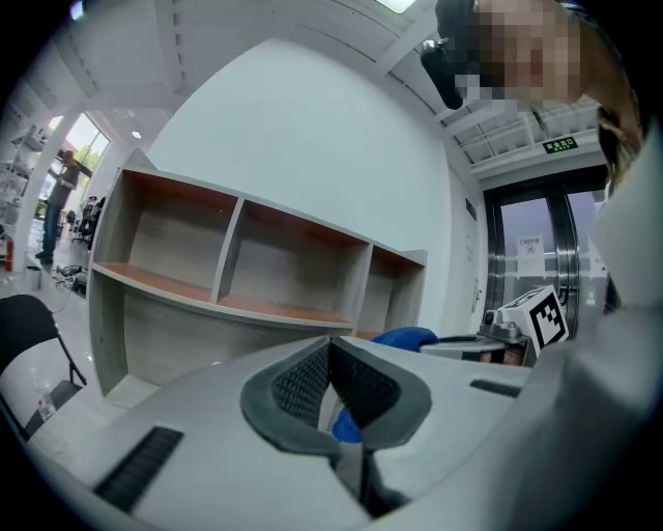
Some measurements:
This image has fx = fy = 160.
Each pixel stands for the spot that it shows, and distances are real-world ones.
From point [439, 289], how far is point [255, 335]?
=> About 37.8 inches apart.
From point [270, 185], how far is point [396, 273]?
=> About 21.7 inches apart.
From point [201, 255], how far is point [288, 195]?
=> About 11.5 inches apart.
When you look at this photo, can you tell me which of the two, point [270, 185] or point [201, 255], is positioned farther away from the camera that took it?
=> Farther: point [270, 185]
For this image, determine the depth of point [255, 335].
=> Roughly 15.3 inches.
I'd like the distance from the camera to point [396, 273].
=> I'd say 24.0 inches.
Need depth of point [354, 309] from the camera.
=> It's 14.8 inches away.
I wonder if point [439, 289] is further away from the camera than point [288, 195].
=> yes
